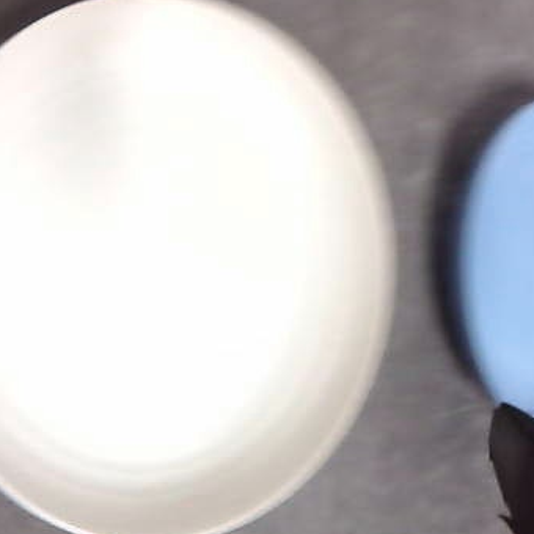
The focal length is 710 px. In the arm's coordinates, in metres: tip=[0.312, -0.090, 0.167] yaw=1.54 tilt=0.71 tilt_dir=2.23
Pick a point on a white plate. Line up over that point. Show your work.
White plate: at (149, 256)
Where the gripper would land: (3, 369)
Offset right in the picture ≈ 0.058 m
Offset up in the picture ≈ 0.040 m
Picture right, in the arm's axes = (cos(yaw), sin(yaw)) = (cos(1.54), sin(1.54)) = (0.031, 1.000)
Picture up, in the arm's axes = (-sin(yaw), cos(yaw)) = (-1.000, 0.031)
Move = offset right × picture right + offset up × picture up = 0.058 × (0.031, 1.000) + 0.040 × (-1.000, 0.031) = (-0.038, 0.059) m
Goal = tip + move = (0.312, -0.090) + (-0.038, 0.059) = (0.274, -0.031) m
Distance to move = √((-0.038)² + 0.059²) = 0.070 m
Already lined up (within 0.02 m)? 0.070 ≥ 0.02, so no
